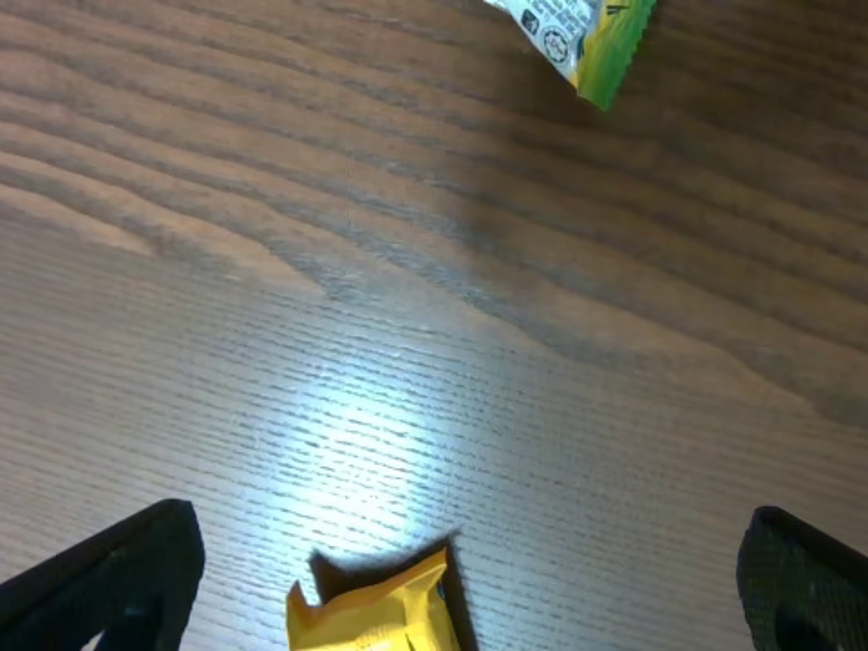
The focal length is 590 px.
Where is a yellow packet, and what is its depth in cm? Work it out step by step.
Location: (391, 615)
Edge pixels: (288, 622), (444, 601)
Apparent span = √((444 − 288)² + (622 − 601)²) = 157 px
Real span ≈ 5.2 cm
Depth = focal length × real span / apparent span = 590 × 5.2 / 157 = 19.5 cm
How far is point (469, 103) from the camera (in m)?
0.177
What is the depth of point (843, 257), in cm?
17.5
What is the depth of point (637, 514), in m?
0.196
